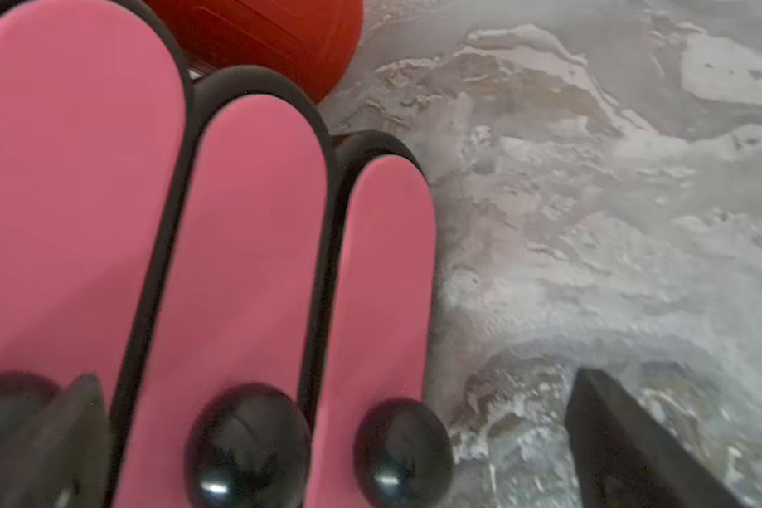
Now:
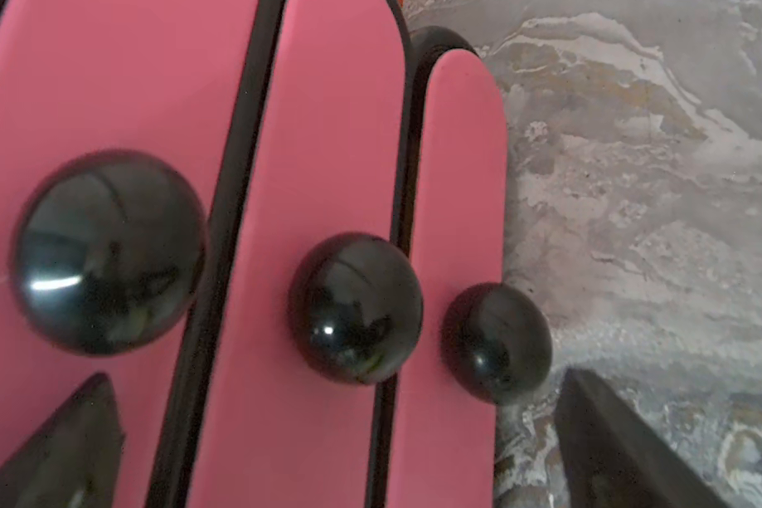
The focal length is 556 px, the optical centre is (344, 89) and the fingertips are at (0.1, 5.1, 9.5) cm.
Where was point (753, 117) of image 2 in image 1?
[661, 115]
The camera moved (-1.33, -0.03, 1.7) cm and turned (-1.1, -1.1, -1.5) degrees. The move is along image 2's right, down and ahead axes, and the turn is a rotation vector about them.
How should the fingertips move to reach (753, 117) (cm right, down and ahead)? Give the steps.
Same point in image 1: (661, 115)
Lens distortion: small
With the camera's turn undone = (661, 115) rotated by (1.1, 1.1, 1.5) degrees = (674, 113)
Parallax in x = 674 − 753 = -79 px
Pixels from centre = 674 − 344 = 330 px
Depth = (focal length × move right − pixels from centre × move ahead) / parallax = (556 × (-1.33) − 330 × 1.7) / (-79) = (-739.48 − 561) / (-79) = -1300.48 / (-79) = 16.5 cm
Right of the camera = (x − centre x) × depth / focal length = (753 − 344) × 16.5 / 556 = 12.1 cm
Down from the camera = (y − centre y) × depth / focal length = (117 − 89) × 16.5 / 556 = 0.8 cm
From the fingertips = (right, down, depth) − fingertips = (12.1, 0.8, 16.5) − (0.1, 5.1, 9.5) = (12.0, -4.3, 7.0) cm
If I closed now, would that point be between the fingertips? no
